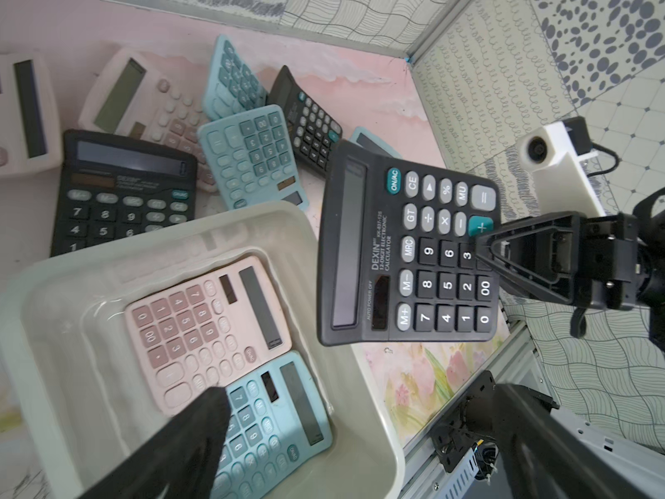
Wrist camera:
### To get the tool pointing straight at the light blue calculator near (278,428), which way do I go and by how much? I need it in centimetres.
Relative to where the gripper currently aims, the light blue calculator near (278,428) lies 9.6 cm left and 24.2 cm down.

### How much farther forward along the tool axis is the outer black calculator near (314,130) than the fingertips? I need it in centimetres.
The gripper's remaining advance to be level with the outer black calculator near (314,130) is 44.0 cm.

### Tell me the sideways offset of the teal calculator near (234,89) relative to the end effector. I need it in centimetres.
Compared with the fingertips, the teal calculator near (234,89) sits off to the side by 16.4 cm left.

### In the gripper's frame of reference, is the teal calculator near (234,89) up or down from the jaws' axis, and how much? I need it in centimetres.
Seen from the wrist camera, the teal calculator near (234,89) sits off the gripper axis vertically, at 9.1 cm up.

